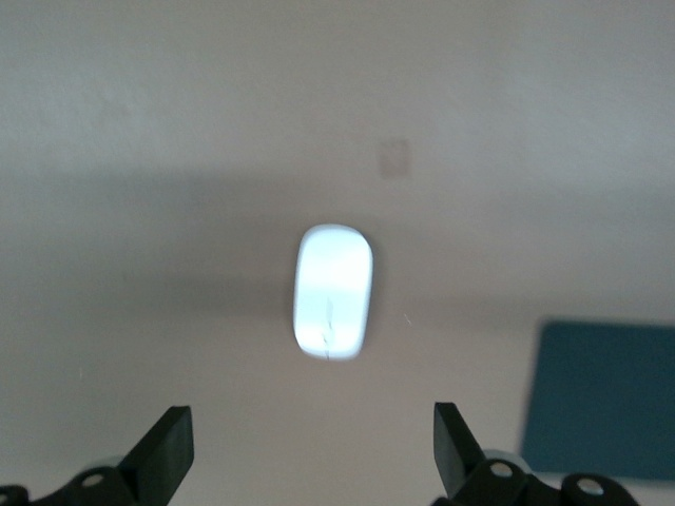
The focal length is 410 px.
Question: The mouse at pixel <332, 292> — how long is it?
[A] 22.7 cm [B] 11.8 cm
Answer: [B] 11.8 cm

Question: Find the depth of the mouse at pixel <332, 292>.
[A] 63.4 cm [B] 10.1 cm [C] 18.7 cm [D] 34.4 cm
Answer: [D] 34.4 cm

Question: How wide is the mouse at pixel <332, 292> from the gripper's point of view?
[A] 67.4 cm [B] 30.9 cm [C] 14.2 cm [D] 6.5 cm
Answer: [D] 6.5 cm

